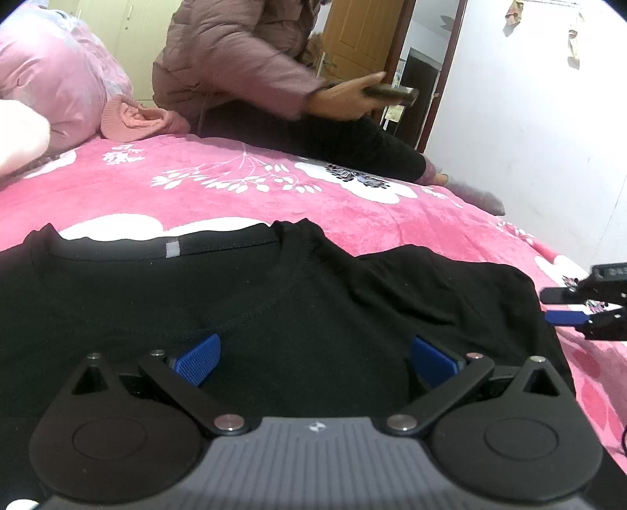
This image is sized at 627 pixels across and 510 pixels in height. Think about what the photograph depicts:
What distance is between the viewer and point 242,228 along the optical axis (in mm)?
221

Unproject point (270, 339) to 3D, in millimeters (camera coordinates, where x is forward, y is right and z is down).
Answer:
(145, -23, 38)

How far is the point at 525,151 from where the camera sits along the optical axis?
99.1cm

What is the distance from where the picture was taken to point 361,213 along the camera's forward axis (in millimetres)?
325

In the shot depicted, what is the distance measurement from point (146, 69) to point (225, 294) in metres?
1.697

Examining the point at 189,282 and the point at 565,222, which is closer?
the point at 189,282

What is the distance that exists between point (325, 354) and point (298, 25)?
0.646 metres

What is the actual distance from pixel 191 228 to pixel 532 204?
4.310 feet

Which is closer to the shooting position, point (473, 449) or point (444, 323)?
point (473, 449)

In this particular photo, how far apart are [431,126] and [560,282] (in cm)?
144.7

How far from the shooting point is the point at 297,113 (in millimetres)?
448

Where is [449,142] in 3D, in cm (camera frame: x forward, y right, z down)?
(139.1, 73.4, -67.2)

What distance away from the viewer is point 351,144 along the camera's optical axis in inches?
20.93

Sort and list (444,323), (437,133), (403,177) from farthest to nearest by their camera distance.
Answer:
(437,133)
(403,177)
(444,323)

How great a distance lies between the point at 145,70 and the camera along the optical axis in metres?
1.136

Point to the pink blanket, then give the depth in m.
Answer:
(235, 196), 0.278 m

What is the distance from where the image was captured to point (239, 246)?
199 millimetres

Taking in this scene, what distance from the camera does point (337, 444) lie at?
0.053 metres
